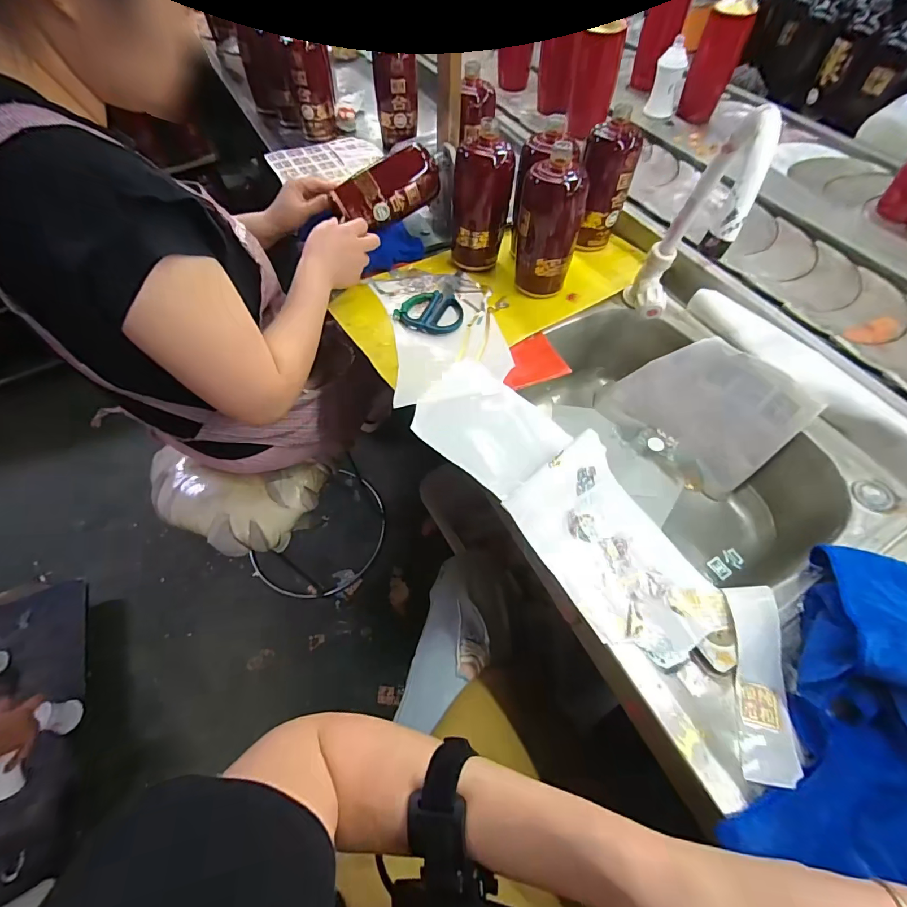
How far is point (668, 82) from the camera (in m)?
0.845
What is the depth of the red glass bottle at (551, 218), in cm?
60.0
